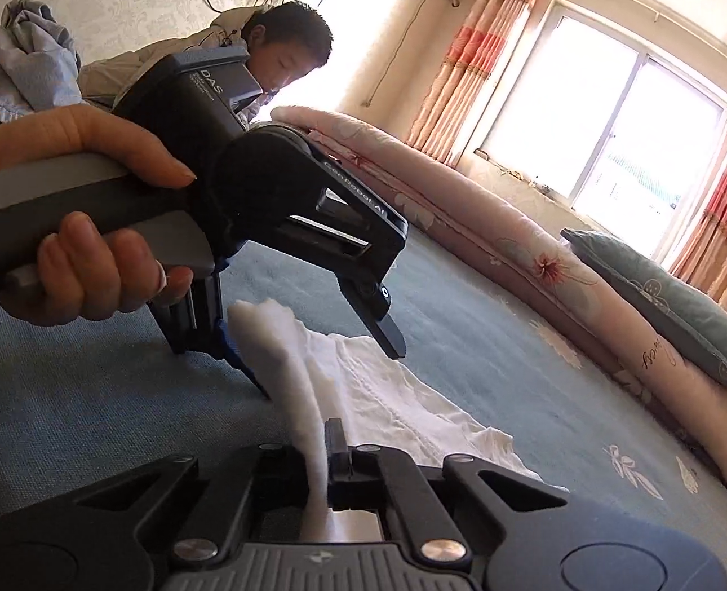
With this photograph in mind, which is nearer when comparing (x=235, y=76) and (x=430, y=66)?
(x=235, y=76)

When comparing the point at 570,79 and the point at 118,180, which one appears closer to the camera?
the point at 118,180

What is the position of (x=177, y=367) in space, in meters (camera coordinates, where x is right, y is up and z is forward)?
(-0.114, -0.044, 0.239)

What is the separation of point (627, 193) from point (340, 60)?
193.7 centimetres

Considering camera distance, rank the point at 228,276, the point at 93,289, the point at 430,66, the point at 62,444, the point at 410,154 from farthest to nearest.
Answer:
the point at 430,66
the point at 410,154
the point at 228,276
the point at 62,444
the point at 93,289

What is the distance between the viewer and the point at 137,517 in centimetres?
5.5

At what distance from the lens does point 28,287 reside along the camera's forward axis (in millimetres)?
106

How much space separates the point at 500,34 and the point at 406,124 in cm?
96.5

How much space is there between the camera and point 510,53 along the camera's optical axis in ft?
7.860

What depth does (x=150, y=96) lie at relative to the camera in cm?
15.1

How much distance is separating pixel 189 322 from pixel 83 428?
9.4 centimetres

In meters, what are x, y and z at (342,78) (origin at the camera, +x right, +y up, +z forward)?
(-0.099, 1.310, 2.297)

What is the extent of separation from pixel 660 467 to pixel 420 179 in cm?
91.9

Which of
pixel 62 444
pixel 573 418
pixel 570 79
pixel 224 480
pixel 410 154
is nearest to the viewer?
pixel 224 480

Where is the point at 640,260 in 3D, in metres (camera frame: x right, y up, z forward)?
(0.789, 0.116, 1.002)

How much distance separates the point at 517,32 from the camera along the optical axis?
2.321 metres

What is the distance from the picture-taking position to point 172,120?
16.1cm

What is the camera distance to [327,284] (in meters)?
0.458

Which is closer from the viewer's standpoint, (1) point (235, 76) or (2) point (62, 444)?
(2) point (62, 444)

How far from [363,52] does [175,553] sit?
271.5 centimetres

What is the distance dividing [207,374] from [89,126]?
0.547 feet

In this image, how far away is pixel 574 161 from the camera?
2.409 m

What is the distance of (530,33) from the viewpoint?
2.345 meters
